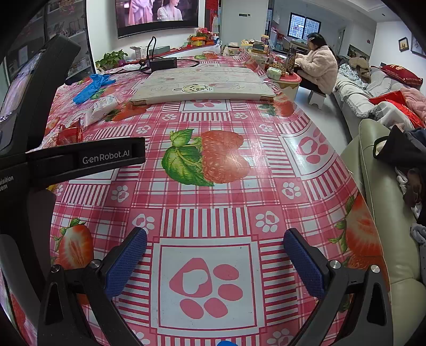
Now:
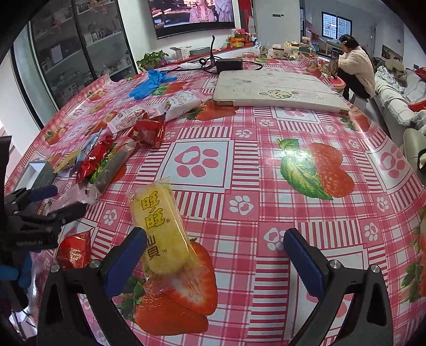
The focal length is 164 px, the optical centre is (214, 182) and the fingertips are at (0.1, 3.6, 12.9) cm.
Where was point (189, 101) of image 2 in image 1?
[108, 104]
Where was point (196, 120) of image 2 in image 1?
[111, 121]
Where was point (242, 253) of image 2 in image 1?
[113, 235]
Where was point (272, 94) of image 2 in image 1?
[186, 88]
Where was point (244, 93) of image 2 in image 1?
[160, 90]
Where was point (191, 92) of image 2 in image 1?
[114, 95]
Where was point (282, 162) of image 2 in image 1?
[166, 152]
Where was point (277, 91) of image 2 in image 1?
[193, 85]
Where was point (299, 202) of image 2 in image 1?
[172, 189]
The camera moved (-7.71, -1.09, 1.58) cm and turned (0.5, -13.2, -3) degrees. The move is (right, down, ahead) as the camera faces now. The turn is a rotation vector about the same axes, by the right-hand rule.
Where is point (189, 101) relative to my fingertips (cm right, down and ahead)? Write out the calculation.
In image 1: (108, 104)
Lens distortion: too large to triangulate
Estimated depth ≈ 22.4 cm
Right of the camera ≈ -3.8 cm
Down from the camera ≈ -12.2 cm
Offset = (right, down, depth) − fingertips = (-3.8, -12.2, 22.4) − (0.1, 3.6, 12.9) = (-3.9, -15.8, 9.5) cm
Would the fingertips close on that exact spot? no
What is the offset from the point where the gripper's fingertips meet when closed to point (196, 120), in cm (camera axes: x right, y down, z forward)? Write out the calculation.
In image 1: (111, 121)
Lens distortion: too large to triangulate
Estimated depth ≈ 22.0 cm
Right of the camera ≈ -2.6 cm
Down from the camera ≈ -8.7 cm
Offset = (right, down, depth) − fingertips = (-2.6, -8.7, 22.0) − (0.1, 3.6, 12.9) = (-2.7, -12.3, 9.1) cm
Would the fingertips close on that exact spot? no
